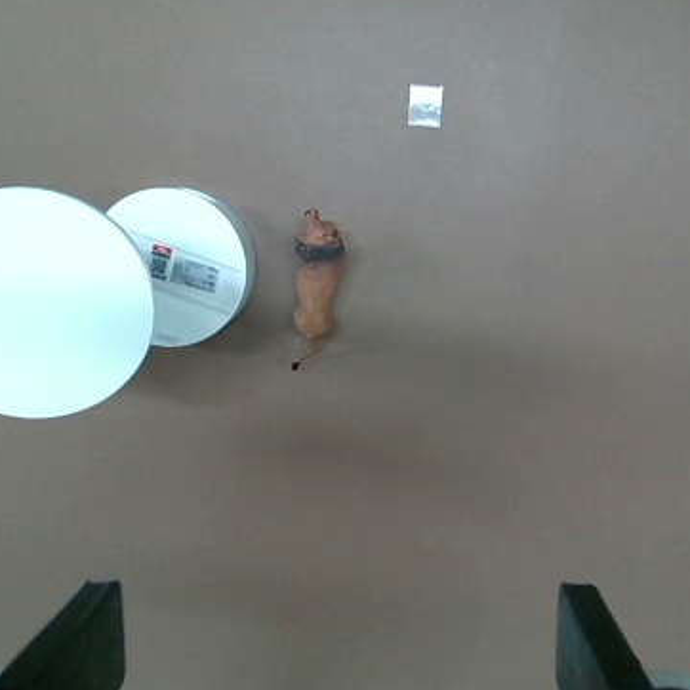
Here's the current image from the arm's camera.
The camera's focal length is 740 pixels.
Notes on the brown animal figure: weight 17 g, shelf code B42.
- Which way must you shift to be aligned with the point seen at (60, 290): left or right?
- left
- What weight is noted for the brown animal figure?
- 17 g
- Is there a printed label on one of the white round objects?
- Yes, one of them has a printed label.
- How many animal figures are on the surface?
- There is one animal figure.
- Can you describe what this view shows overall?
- A plain brownish-grey surface is seen from above, with a small brown animal figure lying near the middle. To its left are two overlapping white round shapes, and a small shiny pale square sits toward the upper right. Two dark gripper fingers poke in at the bottom corners.
